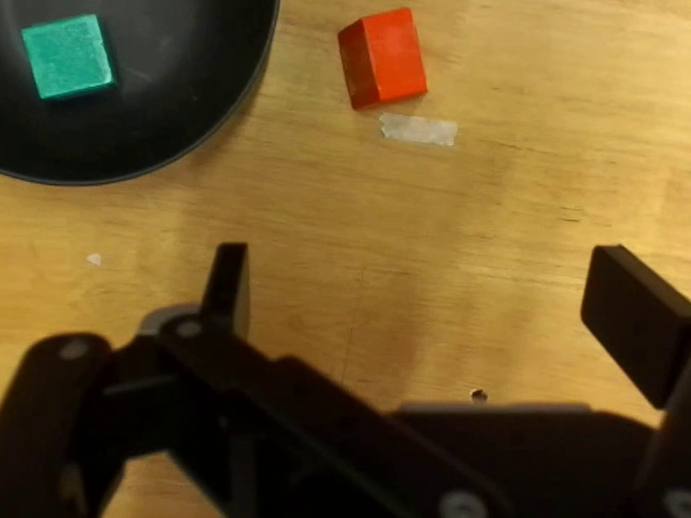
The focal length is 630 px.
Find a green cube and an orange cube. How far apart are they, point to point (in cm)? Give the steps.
Green cube: at (64, 42), depth ~ 29.8 cm
Orange cube: at (379, 40), depth ~ 30.4 cm
Gap across the image ~ 15.0 cm
Depth gap = 30.4 - 29.8 = 0.6 cm
Total distance = sqrt(gap across the image**2 + depth gap**2) = sqrt(15.0**2 + 0.6**2) = 15.0 cm
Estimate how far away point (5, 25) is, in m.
0.319
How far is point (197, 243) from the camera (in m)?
0.341
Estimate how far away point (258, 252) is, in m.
0.344
